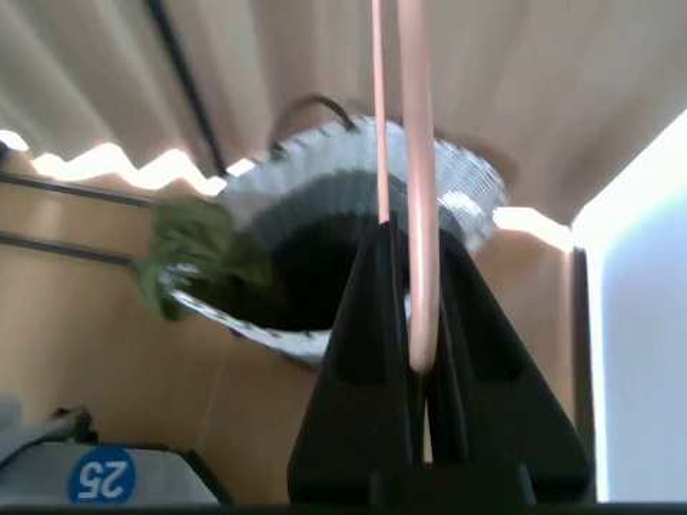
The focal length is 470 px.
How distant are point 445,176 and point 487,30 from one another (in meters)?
0.247

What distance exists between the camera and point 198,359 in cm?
108.7

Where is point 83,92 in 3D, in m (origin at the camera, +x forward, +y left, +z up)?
(0.993, 0.533, 0.341)

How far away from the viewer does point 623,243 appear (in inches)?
38.40

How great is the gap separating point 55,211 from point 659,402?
1409mm

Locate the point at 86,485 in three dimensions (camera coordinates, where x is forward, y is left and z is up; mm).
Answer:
(687, 366, -327)

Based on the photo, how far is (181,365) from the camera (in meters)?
1.084

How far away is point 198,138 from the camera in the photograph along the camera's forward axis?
110.0cm

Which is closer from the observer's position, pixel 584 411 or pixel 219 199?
pixel 219 199

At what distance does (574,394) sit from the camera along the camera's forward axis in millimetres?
1016

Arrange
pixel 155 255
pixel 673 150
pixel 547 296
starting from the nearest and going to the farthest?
pixel 155 255
pixel 673 150
pixel 547 296

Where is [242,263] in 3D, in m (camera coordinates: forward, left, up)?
(0.768, 0.161, -0.011)

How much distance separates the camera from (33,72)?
3.252 feet

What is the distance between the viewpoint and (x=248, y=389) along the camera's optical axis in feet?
3.478

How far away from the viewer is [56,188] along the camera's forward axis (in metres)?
1.245

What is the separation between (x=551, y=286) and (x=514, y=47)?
0.662 m

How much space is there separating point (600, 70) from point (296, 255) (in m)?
0.670

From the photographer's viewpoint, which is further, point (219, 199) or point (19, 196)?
point (19, 196)

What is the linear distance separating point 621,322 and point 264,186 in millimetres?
763

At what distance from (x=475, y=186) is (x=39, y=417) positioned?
102.8 centimetres

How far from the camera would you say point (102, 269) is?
46.01 inches

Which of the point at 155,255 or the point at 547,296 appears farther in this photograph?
the point at 547,296

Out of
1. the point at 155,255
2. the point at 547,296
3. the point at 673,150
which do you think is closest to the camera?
the point at 155,255
